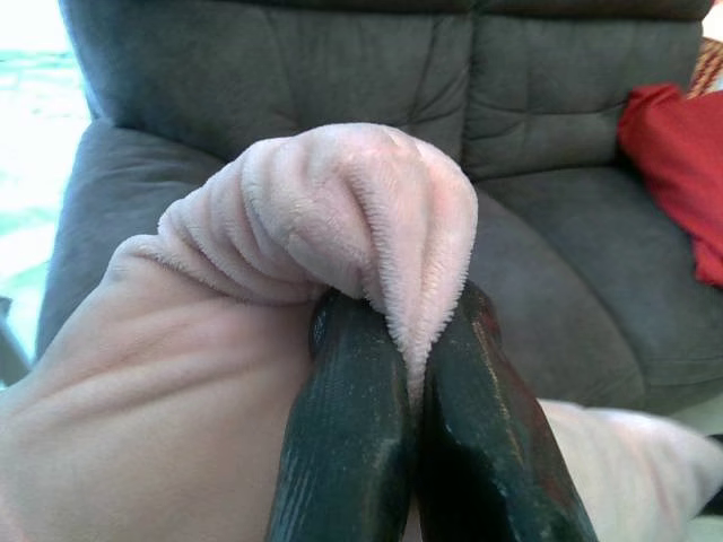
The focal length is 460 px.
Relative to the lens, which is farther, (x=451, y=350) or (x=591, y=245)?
(x=591, y=245)

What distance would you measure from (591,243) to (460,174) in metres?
0.818

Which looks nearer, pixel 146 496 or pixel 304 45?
pixel 146 496

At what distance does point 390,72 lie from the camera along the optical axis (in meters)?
0.800

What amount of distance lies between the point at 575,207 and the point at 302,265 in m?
0.905

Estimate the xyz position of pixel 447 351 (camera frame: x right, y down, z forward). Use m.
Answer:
(0.012, 0.012, 0.063)

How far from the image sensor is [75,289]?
423 millimetres

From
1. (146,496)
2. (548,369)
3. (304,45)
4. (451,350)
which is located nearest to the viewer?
(451,350)

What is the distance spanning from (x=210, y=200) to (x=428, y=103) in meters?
0.820

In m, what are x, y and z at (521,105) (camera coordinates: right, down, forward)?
(0.327, -0.328, 0.927)

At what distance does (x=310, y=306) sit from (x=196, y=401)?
0.032 metres

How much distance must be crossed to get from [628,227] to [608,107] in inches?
13.42

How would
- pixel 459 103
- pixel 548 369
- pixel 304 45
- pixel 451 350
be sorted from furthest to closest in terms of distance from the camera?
pixel 459 103 > pixel 304 45 > pixel 548 369 > pixel 451 350

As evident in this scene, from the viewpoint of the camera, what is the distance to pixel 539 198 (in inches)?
35.27

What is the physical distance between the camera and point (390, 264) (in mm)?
67

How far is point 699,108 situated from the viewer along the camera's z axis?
0.970m

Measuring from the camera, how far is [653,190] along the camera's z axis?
933mm

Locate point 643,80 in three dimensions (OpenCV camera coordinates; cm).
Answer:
(63.9, -41.9, 102.3)

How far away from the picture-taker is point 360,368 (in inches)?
2.38

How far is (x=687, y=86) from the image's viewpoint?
3.574 ft

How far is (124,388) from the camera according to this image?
0.098 metres

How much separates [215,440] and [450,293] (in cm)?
6.1
